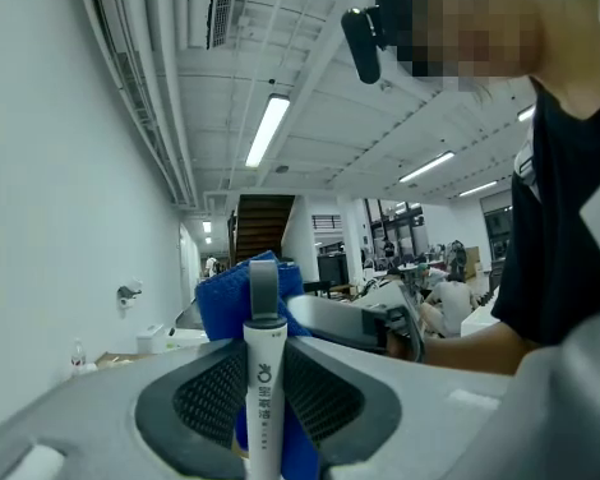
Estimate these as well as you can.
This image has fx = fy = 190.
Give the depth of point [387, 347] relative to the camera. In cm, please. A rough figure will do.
15 centimeters
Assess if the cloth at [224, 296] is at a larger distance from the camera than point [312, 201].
No
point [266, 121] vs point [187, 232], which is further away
Point [187, 232]
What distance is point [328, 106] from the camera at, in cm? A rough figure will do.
209 centimeters
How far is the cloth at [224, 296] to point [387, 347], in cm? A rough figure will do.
14 centimeters
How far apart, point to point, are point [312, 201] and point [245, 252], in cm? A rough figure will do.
190 centimeters
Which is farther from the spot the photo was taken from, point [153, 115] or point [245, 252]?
Point [245, 252]
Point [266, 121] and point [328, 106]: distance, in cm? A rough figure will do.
89 centimeters
